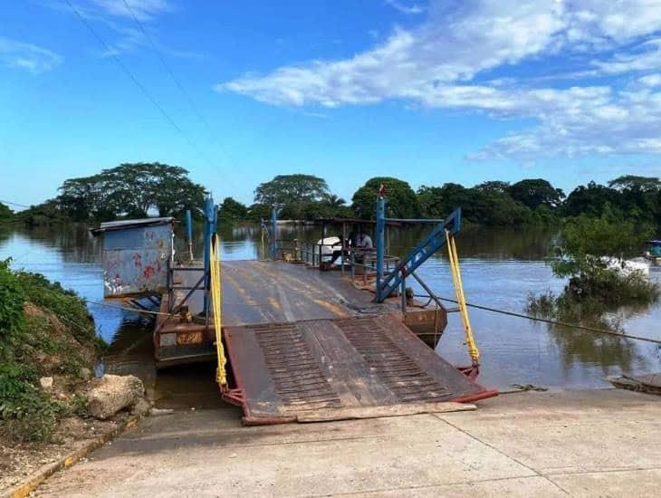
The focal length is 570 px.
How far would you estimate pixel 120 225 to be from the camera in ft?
33.8

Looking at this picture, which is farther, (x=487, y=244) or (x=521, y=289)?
(x=487, y=244)

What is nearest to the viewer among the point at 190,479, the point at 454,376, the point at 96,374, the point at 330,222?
the point at 190,479

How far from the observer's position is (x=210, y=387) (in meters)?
8.03

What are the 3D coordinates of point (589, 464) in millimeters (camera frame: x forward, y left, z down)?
(4238, -1939, 1614)

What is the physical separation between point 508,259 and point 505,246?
11624mm

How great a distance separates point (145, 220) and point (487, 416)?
736cm

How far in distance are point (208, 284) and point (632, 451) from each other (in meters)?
5.63

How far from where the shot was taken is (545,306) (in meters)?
16.1

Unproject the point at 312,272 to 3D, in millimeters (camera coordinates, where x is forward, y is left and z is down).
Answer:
(14320, 446, 583)

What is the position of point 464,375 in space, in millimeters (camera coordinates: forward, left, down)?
(6613, -1558, 1473)

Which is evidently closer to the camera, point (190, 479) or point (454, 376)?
point (190, 479)

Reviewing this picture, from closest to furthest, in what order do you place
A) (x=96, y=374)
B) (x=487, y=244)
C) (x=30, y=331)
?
(x=30, y=331)
(x=96, y=374)
(x=487, y=244)

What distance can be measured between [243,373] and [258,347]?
780 millimetres

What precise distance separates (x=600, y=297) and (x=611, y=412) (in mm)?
11699

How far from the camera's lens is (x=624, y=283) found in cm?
1667

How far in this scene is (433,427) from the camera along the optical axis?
5250mm

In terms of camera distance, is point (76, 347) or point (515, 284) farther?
point (515, 284)

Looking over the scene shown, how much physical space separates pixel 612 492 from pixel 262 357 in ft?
13.7

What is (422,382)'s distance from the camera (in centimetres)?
643

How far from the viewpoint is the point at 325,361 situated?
680 centimetres

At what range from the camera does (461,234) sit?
65.1 metres

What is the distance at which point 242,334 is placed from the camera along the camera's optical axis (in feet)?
24.6
